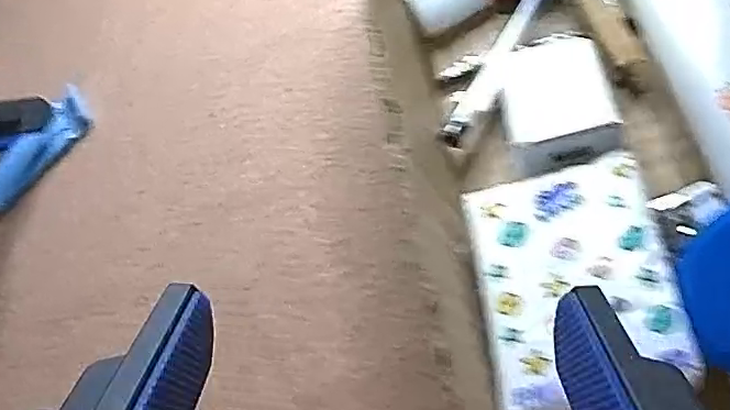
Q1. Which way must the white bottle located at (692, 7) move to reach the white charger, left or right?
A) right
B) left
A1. B)

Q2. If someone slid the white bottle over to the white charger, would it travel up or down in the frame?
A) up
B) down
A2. B)

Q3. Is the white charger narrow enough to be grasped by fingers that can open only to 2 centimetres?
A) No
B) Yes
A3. A)

